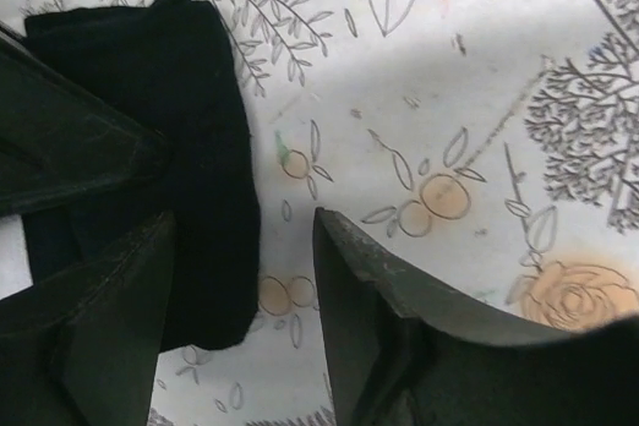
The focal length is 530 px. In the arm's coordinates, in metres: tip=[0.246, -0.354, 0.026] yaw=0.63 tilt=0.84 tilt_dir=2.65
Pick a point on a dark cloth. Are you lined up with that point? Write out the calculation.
Dark cloth: at (148, 56)
Spot straight below the gripper: (257, 214)
Offset right in the image ≈ -0.032 m
Offset up in the image ≈ 0.047 m
Image right, in the arm's axes = (cos(yaw), sin(yaw)) = (cos(0.63), sin(0.63)) = (0.808, 0.589)
Image up, in the arm's axes = (-sin(yaw), cos(yaw)) = (-0.589, 0.808)
Move = offset right × image right + offset up × image up = -0.032 × (0.808, 0.589) + 0.047 × (-0.589, 0.808) = (-0.054, 0.019) m
Target = tip + move = (0.246, -0.354) + (-0.054, 0.019) = (0.192, -0.335) m
Distance to move = √((-0.054)² + 0.019²) = 0.057 m
Lined up (within 0.02 m)? 0.057 ≥ 0.02, so no
